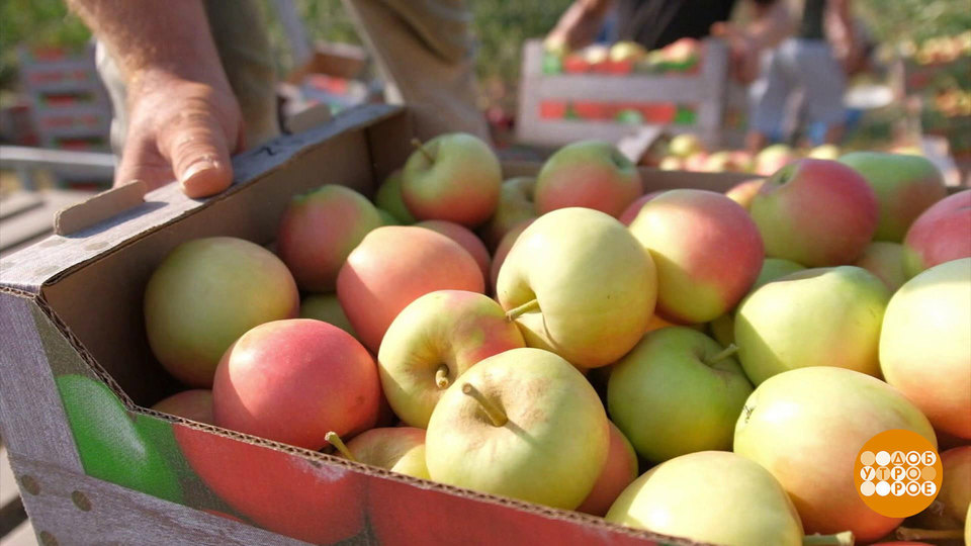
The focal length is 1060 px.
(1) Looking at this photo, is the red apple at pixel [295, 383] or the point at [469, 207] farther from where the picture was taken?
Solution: the point at [469, 207]
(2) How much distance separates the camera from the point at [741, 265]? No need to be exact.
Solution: 494 millimetres
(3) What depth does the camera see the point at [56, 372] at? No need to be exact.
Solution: 444 millimetres
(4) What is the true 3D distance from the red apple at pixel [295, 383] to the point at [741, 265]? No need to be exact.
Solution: 210 millimetres
